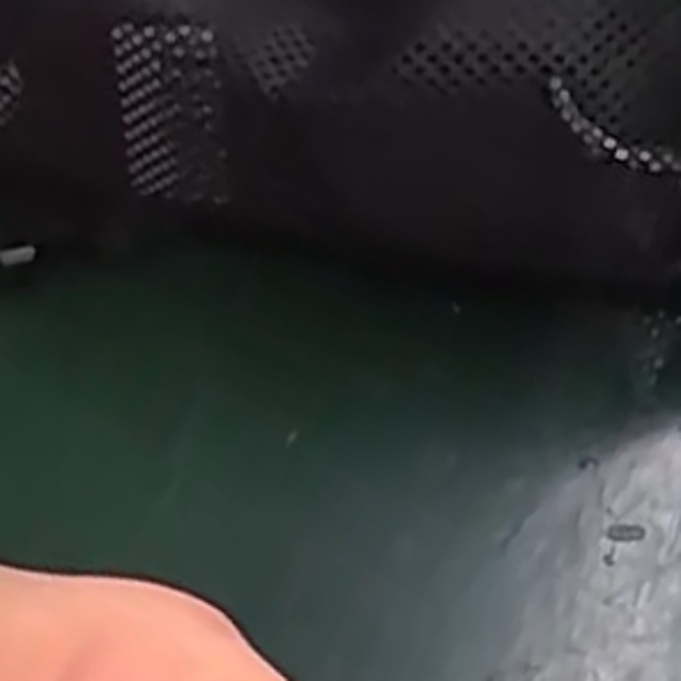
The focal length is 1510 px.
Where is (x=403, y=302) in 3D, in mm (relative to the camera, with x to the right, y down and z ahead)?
(17, -10, 418)

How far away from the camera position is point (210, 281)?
433 mm

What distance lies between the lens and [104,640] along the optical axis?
181 millimetres

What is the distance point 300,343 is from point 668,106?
0.12 m

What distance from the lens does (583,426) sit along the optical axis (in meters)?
0.39

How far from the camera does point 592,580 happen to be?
348 millimetres

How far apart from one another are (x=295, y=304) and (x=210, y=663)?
0.823ft

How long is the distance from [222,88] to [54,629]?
0.26 metres

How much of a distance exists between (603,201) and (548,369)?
4.7 centimetres

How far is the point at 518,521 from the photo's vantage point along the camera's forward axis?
36.3 cm

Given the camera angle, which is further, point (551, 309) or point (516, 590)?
point (551, 309)

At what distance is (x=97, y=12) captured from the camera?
42.8cm

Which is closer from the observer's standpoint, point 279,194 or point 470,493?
point 470,493

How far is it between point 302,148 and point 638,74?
9.2cm

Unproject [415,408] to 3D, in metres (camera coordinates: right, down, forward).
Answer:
(0.020, 0.018, 0.396)

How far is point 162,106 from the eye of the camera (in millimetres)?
429

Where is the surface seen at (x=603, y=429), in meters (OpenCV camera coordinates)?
(0.068, 0.023, 0.388)

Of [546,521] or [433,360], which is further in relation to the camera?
[433,360]

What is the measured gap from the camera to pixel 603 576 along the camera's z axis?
349mm

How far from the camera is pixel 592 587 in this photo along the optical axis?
1.138 feet

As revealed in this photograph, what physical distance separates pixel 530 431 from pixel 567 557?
0.04 metres
